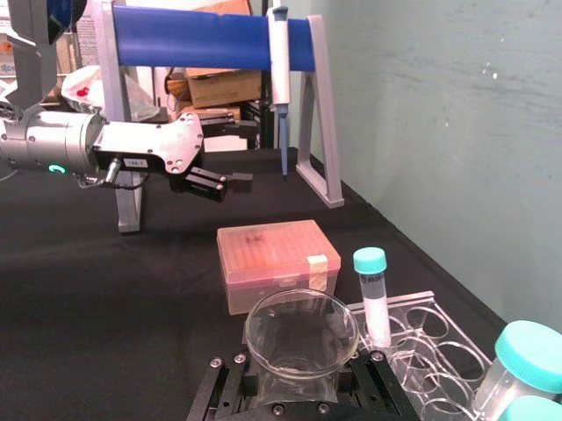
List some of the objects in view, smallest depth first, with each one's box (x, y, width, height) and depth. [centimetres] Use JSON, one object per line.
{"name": "plastic tube with teal cap", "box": [472, 320, 90, 101], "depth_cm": 16.4}
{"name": "plastic tube with teal cap", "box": [353, 247, 38, 101], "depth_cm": 23.1}
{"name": "white plastic bag", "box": [61, 66, 98, 56], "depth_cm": 113.1}
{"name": "cardboard box", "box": [188, 70, 73, 38], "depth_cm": 187.0}

